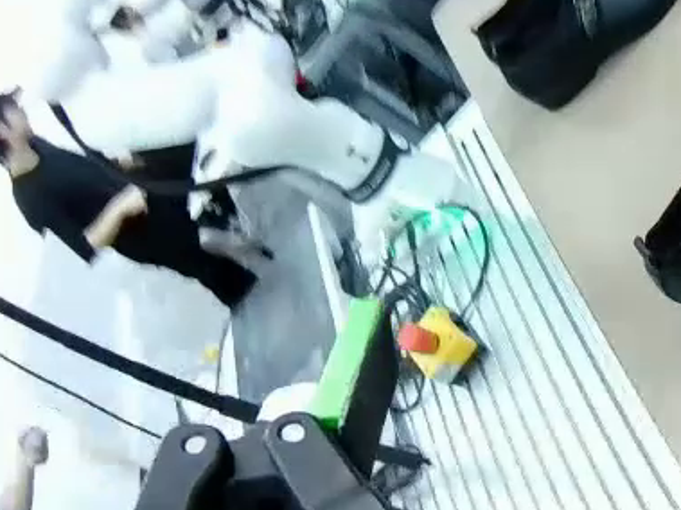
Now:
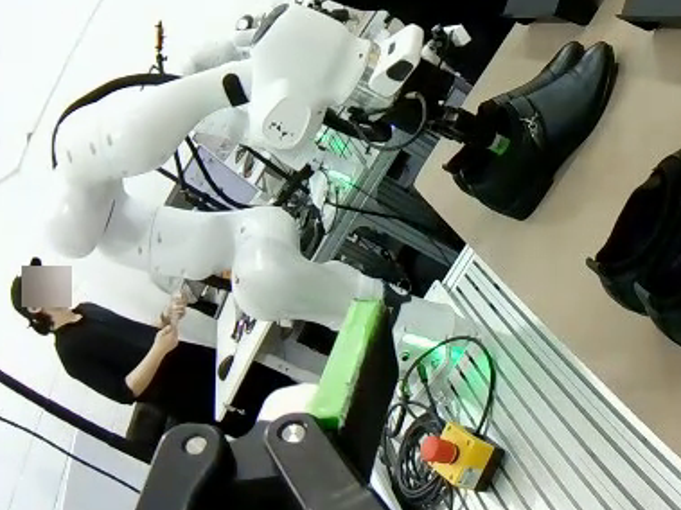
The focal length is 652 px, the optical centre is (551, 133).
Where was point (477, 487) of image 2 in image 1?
[452, 382]
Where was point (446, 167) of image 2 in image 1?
[474, 31]
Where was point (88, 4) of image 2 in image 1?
out of view
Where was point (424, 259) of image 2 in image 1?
[428, 73]
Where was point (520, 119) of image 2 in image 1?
[573, 1]
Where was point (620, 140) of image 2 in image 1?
out of view
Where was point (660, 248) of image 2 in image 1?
out of view
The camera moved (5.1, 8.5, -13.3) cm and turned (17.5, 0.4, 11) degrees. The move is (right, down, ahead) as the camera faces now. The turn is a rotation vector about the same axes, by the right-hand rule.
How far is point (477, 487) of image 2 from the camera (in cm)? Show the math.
In image 1: (452, 382)
Lens distortion: too large to triangulate
Depth ≈ 82.9 cm
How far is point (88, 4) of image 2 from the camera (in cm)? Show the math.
In image 1: out of view, so can't triangulate
Depth ≈ 358.1 cm
